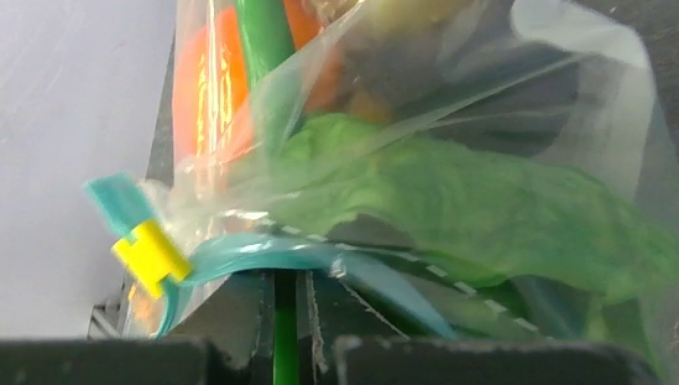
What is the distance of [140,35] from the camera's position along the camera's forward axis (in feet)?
2.320

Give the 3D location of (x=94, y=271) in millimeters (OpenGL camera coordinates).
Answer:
(-340, -110, -716)

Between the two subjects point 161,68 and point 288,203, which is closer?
point 288,203

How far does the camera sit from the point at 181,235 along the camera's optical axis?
0.389 ft

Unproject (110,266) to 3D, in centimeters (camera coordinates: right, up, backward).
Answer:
(-32.2, -10.4, -72.7)

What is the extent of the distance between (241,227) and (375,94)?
5.0 centimetres

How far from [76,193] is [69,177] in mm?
23

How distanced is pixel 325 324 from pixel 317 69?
0.066m

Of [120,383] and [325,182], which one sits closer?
[120,383]

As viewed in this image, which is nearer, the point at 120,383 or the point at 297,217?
the point at 120,383

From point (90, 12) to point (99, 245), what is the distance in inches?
12.23

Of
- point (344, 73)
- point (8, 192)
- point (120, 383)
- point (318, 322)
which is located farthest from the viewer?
point (8, 192)

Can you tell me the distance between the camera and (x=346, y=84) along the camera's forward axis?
13.2cm

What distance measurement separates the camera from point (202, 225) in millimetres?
118

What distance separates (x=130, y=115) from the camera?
71.5 cm

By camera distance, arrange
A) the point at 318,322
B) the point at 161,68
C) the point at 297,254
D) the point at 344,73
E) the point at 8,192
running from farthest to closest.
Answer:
the point at 161,68
the point at 8,192
the point at 344,73
the point at 297,254
the point at 318,322

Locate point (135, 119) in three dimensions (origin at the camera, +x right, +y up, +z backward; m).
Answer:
(-0.285, 0.102, -0.721)

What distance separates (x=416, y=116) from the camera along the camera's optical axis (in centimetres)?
14.2

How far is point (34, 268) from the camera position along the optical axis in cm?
66.1

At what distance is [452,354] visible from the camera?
1.38 inches

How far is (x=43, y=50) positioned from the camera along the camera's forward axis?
628 mm

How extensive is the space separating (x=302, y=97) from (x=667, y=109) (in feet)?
0.681

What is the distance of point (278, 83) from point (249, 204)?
0.028 metres
